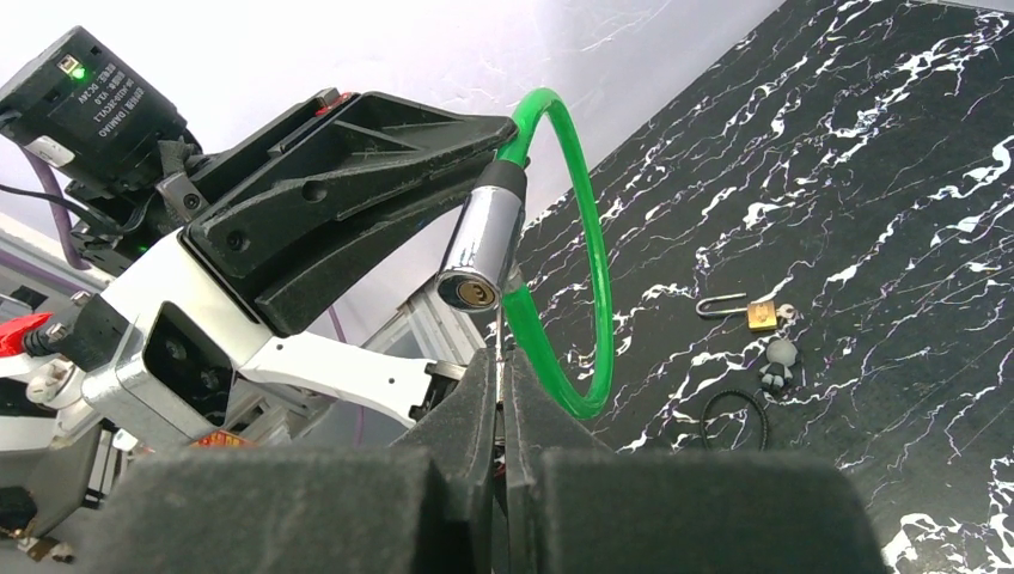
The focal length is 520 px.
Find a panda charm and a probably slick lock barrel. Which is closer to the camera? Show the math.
Panda charm: at (783, 353), depth: about 48.9 cm
Probably slick lock barrel: at (474, 274), depth: about 15.3 cm
Comparison: 15.3 < 48.9
Closer to the camera: probably slick lock barrel
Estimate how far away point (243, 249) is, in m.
0.189
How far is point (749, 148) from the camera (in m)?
0.658
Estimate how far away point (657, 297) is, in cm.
61.3
